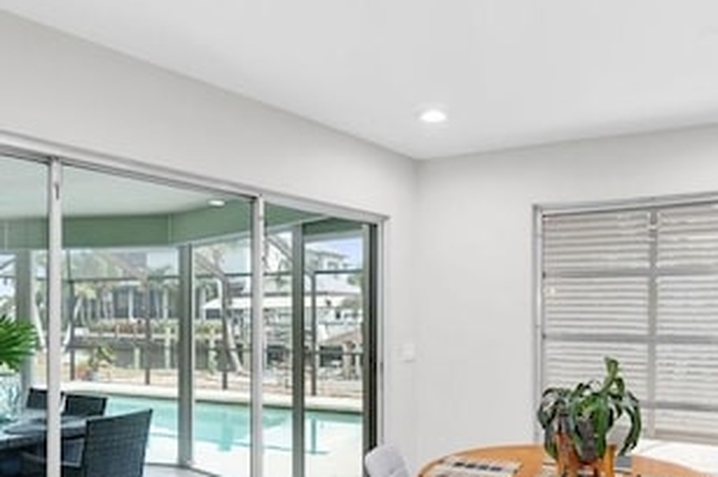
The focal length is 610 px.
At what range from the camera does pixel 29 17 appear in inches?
97.7

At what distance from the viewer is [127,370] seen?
2.92 meters

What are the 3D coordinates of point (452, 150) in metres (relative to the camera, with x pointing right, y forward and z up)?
(0.67, 4.24, 0.58)

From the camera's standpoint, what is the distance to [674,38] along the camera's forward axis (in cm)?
246

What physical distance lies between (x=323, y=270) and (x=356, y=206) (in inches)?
18.1

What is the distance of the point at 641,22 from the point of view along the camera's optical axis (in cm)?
234

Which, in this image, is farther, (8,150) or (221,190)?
(221,190)

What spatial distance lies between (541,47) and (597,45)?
0.23 m

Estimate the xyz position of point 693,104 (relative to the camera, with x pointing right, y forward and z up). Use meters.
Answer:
(1.77, 3.16, 0.69)

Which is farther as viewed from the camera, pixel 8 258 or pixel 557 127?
pixel 557 127

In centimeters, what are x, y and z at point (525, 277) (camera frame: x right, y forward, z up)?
(112, 396, -27)

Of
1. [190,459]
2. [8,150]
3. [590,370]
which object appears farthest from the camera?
[590,370]

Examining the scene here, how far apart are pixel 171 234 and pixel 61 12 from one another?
1083 millimetres

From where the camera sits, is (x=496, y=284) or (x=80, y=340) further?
(x=496, y=284)

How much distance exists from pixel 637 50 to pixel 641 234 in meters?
1.48

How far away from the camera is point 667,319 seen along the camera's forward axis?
3534mm

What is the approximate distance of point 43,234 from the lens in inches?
102

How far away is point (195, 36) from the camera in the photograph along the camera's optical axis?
2.61 metres

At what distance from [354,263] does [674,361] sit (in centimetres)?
212

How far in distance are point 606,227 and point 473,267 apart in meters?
0.91

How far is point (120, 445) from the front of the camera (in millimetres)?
2856

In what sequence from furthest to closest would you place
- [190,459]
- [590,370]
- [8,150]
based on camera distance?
[590,370] > [190,459] > [8,150]

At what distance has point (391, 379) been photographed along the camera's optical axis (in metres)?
4.05
